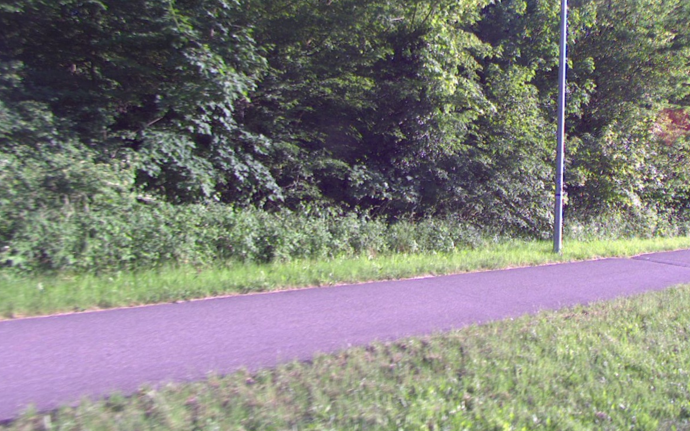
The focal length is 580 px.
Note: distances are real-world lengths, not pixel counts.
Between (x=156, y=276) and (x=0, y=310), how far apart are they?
2.08 m

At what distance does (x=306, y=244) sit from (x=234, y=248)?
4.52ft

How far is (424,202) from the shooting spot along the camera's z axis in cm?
1354

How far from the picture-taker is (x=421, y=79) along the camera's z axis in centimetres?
1175

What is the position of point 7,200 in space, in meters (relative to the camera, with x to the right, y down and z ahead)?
(-4.28, -0.19, 7.72)

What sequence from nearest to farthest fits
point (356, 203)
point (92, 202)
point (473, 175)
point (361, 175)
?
point (92, 202), point (361, 175), point (356, 203), point (473, 175)

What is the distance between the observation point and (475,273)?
404 inches

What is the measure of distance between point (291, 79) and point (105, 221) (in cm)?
680

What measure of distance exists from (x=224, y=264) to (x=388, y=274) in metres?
2.62

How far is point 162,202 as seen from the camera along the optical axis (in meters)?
10.8

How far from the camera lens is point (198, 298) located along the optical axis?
24.8 feet

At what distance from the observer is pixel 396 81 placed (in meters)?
12.4

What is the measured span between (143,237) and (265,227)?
2.23 meters

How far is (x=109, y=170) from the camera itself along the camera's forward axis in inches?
387

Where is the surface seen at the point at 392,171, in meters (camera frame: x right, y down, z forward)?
(1.09, -0.98, 13.21)

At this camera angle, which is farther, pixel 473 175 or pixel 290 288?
pixel 473 175

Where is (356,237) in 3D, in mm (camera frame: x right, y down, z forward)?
(241, 391, 11100)

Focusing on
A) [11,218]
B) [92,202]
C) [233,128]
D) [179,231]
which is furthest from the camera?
[233,128]

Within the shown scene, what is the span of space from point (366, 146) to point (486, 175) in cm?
316

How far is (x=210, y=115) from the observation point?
10.7m

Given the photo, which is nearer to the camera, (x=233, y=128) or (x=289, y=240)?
(x=289, y=240)

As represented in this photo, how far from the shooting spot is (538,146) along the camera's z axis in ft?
47.0
